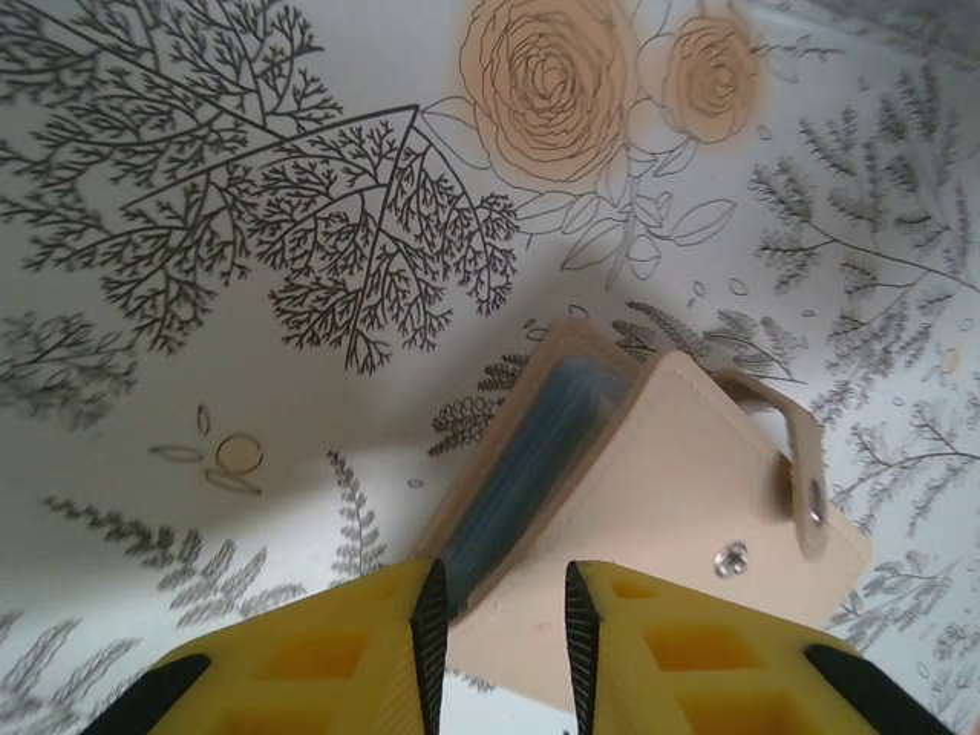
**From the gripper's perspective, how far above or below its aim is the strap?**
To bring the jaws onto the strap vertically in the wrist view, the gripper should travel 0.6 cm up.

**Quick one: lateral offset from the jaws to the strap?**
The lateral offset of the strap from the gripper fingertips is 5.7 cm to the right.

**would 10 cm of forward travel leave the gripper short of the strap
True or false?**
False

